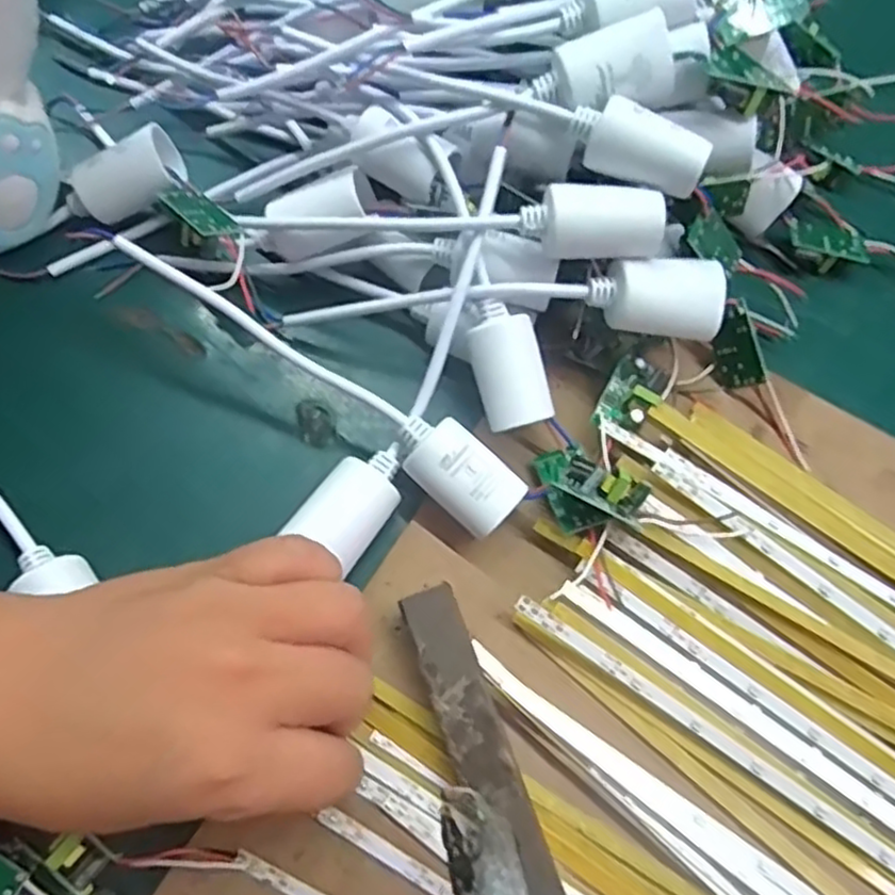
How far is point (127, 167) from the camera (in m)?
0.322
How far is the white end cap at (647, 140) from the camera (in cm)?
28.1
